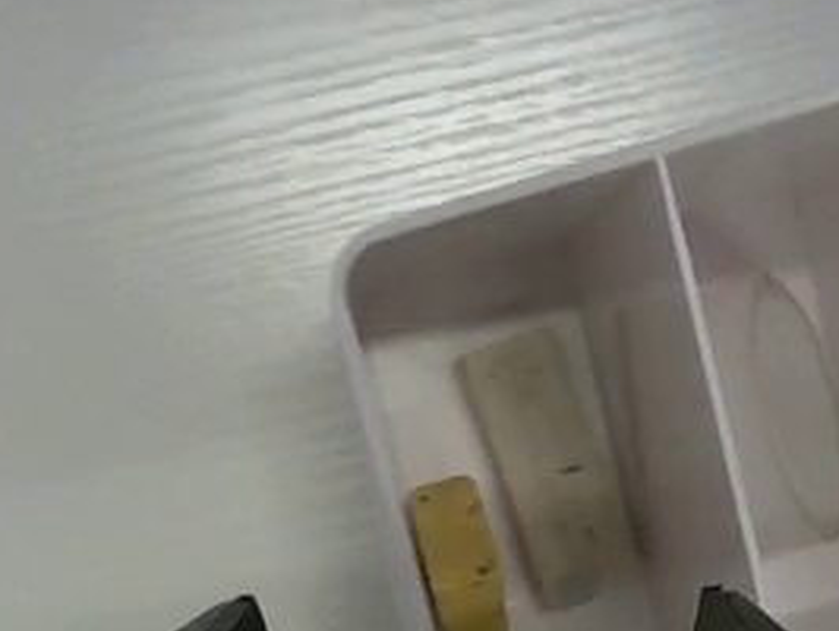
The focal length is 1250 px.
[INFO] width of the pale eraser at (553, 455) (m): 0.021
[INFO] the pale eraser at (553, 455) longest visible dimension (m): 0.054
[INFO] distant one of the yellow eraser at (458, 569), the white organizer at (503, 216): yellow eraser
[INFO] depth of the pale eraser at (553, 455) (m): 0.253
